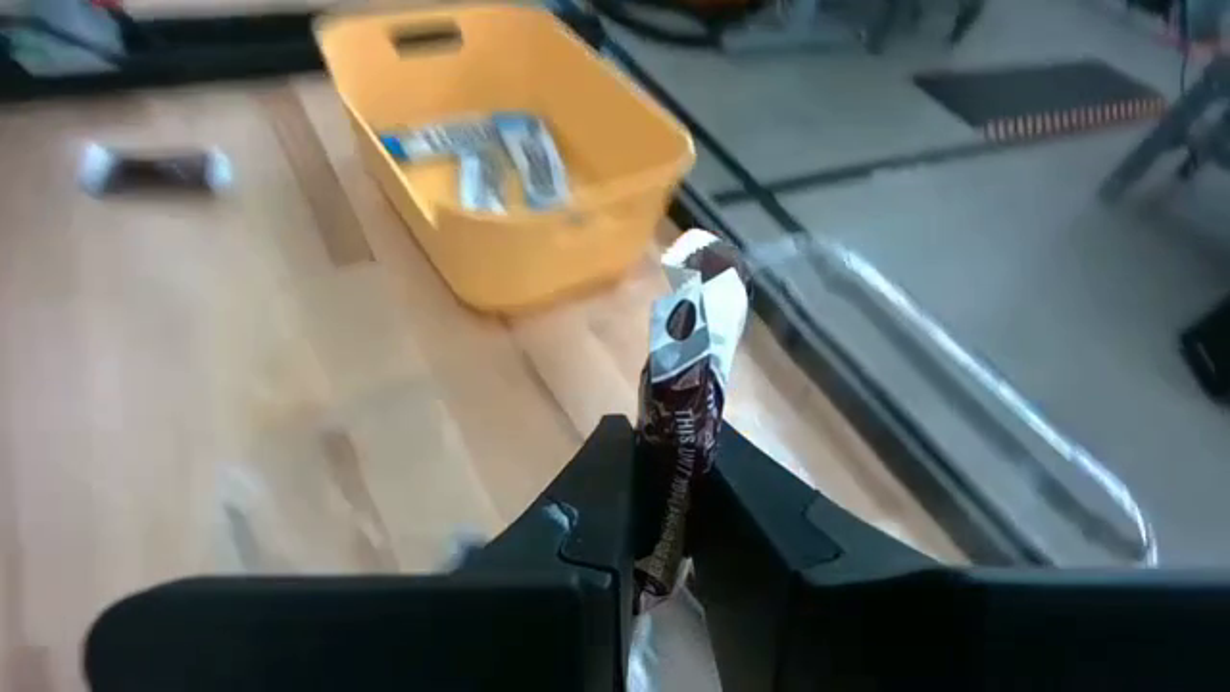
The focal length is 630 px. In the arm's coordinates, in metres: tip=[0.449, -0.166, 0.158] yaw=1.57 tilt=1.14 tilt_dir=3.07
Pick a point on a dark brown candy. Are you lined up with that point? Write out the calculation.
Dark brown candy: pixel (677, 412)
Where the gripper would land if it went straight down: (675, 450)
Gap right in the picture ≈ -0.006 m
Gap up in the picture ≈ -0.009 m (measured in the arm's xy plane; from this camera angle, the point appears above the landing spot)
Picture right, in the arm's axes = (cos(yaw), sin(yaw)) = (cos(1.57), sin(1.57)) = (0.001, 1.000)
Picture up, in the arm's axes = (-sin(yaw), cos(yaw)) = (-1.000, 0.001)
Move = gap right × picture right + gap up × picture up = -0.006 × (0.001, 1.000) + (-0.009) × (-1.000, 0.001) = (0.009, -0.006) m
New position = tip + move = (0.449, -0.166) + (0.009, -0.006) = (0.458, -0.172) m
Distance to move = √(0.009² + (-0.006)²) = 0.011 m
Lined up (within 0.02 m)? 0.011 < 0.02, so yes
